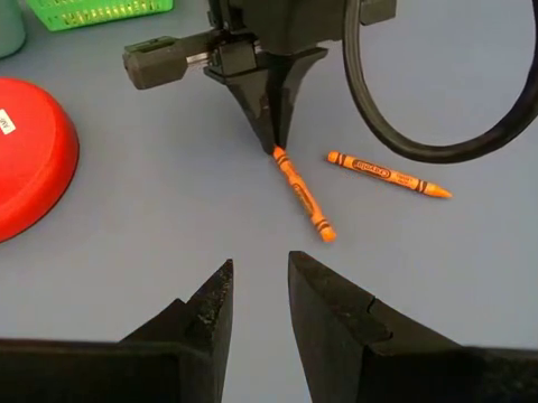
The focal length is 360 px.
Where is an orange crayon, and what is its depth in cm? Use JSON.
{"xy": [346, 161], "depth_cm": 27.3}
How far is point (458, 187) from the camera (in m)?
0.27
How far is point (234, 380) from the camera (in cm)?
21.8
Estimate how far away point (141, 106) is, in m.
0.31
